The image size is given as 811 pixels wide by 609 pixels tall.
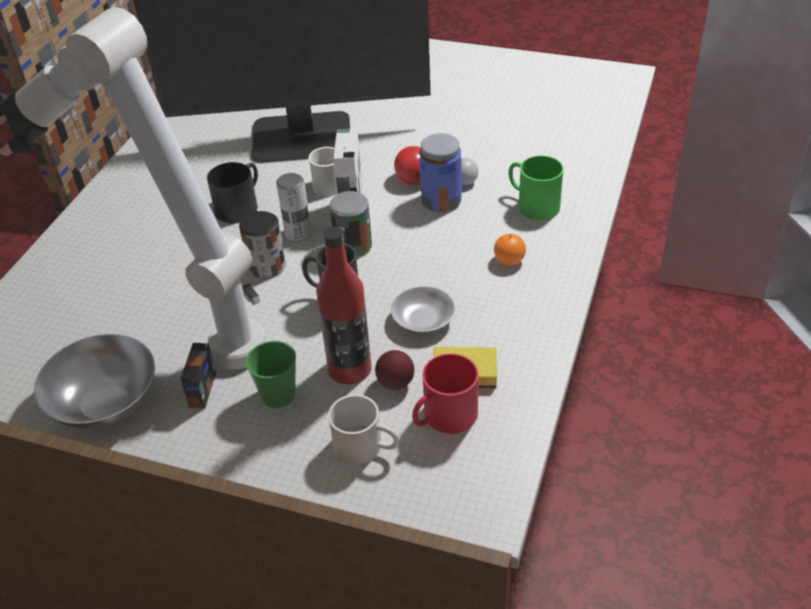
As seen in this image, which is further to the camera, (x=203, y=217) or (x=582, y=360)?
(x=582, y=360)

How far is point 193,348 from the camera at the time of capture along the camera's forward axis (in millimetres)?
1616

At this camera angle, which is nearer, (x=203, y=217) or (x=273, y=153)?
(x=203, y=217)

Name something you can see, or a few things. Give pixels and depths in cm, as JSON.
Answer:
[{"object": "jar", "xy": [440, 172], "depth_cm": 188.9}, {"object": "USB stick", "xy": [251, 293], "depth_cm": 180.4}]

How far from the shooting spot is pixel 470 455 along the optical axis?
152.4 cm

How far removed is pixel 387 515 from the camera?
1451 mm

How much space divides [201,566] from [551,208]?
0.95 meters

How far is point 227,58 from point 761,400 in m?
1.52

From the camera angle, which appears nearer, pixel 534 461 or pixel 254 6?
pixel 534 461

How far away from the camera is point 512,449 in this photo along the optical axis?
152.9cm

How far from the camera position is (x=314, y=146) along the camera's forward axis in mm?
2134

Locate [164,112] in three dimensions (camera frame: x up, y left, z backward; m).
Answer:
(0.414, 0.520, -2.100)

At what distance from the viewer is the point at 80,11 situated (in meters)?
2.79

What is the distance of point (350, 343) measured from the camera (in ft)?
5.17

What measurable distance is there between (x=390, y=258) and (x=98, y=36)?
73.2 cm

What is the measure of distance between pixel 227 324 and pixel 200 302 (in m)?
0.20

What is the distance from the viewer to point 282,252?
1832 mm

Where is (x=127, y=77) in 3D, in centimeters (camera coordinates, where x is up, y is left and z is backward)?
(31.7, 38.8, -135.8)
